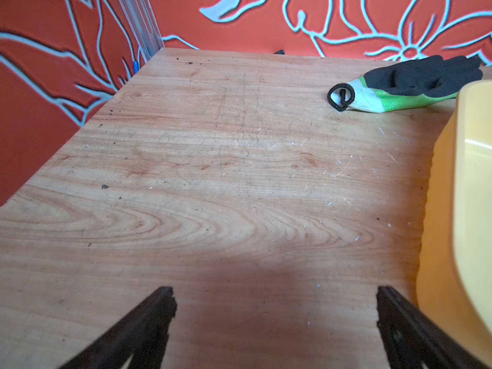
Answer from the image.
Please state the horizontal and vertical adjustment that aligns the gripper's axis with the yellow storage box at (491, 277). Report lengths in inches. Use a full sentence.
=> Aligning the claw with the yellow storage box at (491, 277) in the end effector's frame takes 6.6 in to the right and 1.7 in down.
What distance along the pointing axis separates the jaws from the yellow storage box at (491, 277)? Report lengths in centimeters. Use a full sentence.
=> The forward offset of the yellow storage box at (491, 277) from the gripper's fingertips along the tool axis is 4.5 cm.
